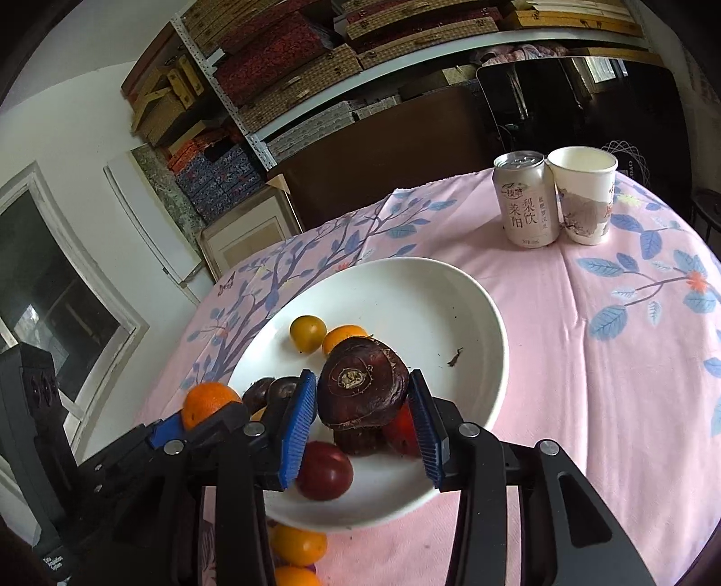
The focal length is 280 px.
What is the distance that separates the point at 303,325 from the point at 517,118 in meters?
0.934

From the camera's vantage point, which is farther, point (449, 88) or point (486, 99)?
point (449, 88)

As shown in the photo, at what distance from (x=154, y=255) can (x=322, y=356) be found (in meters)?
1.358

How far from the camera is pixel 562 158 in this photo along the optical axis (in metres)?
0.190

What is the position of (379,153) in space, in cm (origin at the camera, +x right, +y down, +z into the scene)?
(6.3, -57.0, 91.2)

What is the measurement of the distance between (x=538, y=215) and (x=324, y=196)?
3.219ft

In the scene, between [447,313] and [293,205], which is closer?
[447,313]

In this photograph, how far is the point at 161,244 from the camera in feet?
3.756

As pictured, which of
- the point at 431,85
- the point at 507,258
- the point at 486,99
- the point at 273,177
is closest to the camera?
the point at 507,258

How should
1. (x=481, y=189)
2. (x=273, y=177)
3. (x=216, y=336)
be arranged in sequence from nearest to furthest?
(x=481, y=189), (x=216, y=336), (x=273, y=177)

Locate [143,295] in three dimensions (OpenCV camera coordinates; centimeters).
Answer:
(-106.5, -6.1, 104.6)

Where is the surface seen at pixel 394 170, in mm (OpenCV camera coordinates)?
(119, -508, 940)

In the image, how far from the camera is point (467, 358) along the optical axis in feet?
0.623

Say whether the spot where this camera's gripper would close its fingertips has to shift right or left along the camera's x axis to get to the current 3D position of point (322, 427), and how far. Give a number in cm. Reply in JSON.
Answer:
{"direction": "left", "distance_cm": 3.3}

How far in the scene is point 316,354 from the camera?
27.2 centimetres

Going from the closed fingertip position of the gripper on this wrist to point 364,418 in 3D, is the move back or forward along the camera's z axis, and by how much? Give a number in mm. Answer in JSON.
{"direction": "back", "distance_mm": 22}

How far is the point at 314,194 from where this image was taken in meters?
1.072

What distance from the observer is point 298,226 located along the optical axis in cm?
110.9

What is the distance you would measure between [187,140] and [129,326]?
3.328ft

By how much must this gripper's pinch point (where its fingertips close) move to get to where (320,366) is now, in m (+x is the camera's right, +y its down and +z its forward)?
(-0.041, 0.020, 0.129)

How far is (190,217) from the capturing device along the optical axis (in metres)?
1.308

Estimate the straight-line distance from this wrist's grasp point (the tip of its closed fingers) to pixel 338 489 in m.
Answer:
0.071

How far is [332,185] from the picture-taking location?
3.391 feet

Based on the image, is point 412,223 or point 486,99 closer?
point 412,223

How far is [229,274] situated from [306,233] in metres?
0.236

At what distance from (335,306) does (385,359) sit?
0.189 metres

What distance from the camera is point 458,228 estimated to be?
32.4cm
